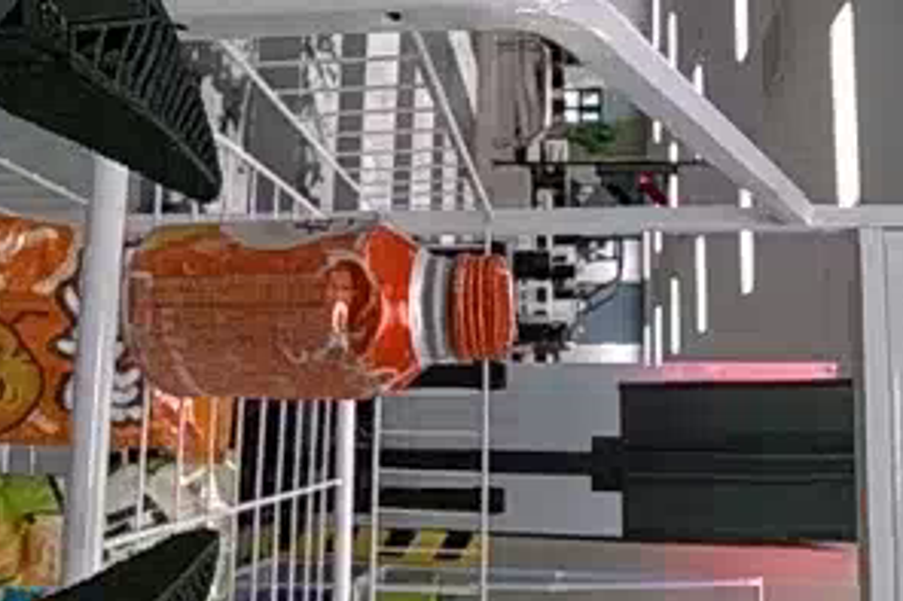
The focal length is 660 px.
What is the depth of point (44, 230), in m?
0.408
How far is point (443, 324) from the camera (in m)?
0.222
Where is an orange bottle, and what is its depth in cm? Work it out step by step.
Location: (282, 312)
Edges: (126, 309), (510, 309)
Apparent size = 510 - 126 = 384 px
Actual size ≈ 12.9 cm
Distance = focal length · actual size / apparent size = 660 · 12.9 / 384 = 22.2 cm
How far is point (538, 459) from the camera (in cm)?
132.9
